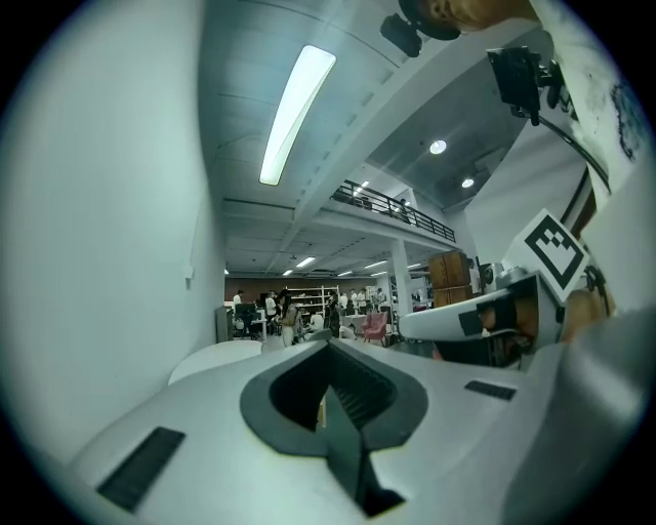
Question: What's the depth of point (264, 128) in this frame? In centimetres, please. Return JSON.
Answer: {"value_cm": 106.2}

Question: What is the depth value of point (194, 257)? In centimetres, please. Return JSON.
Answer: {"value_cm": 100.3}

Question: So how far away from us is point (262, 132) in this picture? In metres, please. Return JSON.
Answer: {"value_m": 1.099}

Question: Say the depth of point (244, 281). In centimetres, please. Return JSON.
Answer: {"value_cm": 503.1}

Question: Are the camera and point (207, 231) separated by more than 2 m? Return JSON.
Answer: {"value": false}

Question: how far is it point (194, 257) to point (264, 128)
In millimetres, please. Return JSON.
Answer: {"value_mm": 1262}

